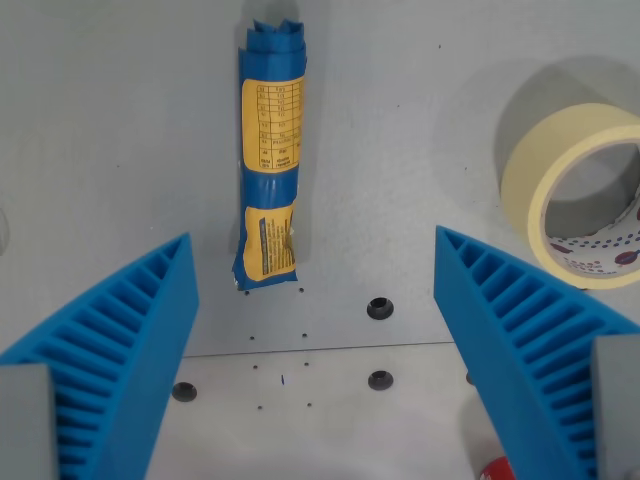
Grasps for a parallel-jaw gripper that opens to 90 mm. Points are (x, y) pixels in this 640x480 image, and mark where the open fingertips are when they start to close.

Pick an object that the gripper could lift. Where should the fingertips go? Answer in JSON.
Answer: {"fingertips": [[224, 159], [318, 163]]}

